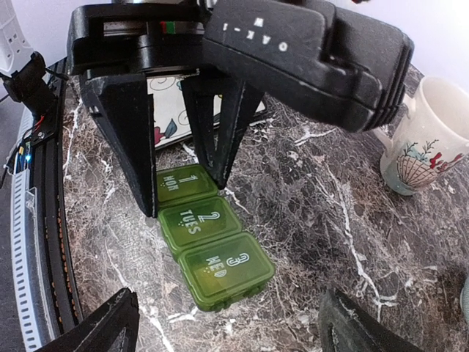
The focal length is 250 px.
Input: From the fingertips, how would one move along the gripper's axes to arrive at the mug in cm?
Output: 19.6 centimetres to the right, 3.5 centimetres up, 12.4 centimetres forward
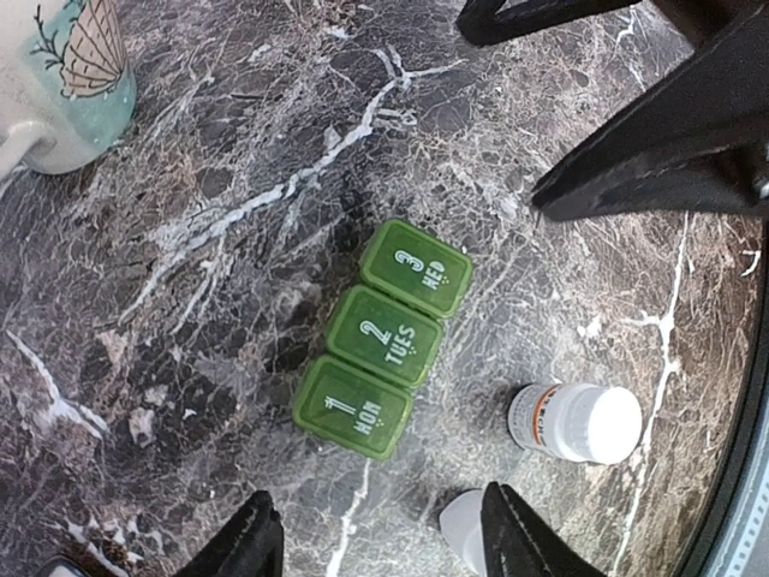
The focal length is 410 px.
Input: From the fingertips, how would one move along the gripper's axes to arrive at the mug in cm?
Output: 11.7 centimetres to the left, 11.2 centimetres up, 6.9 centimetres forward
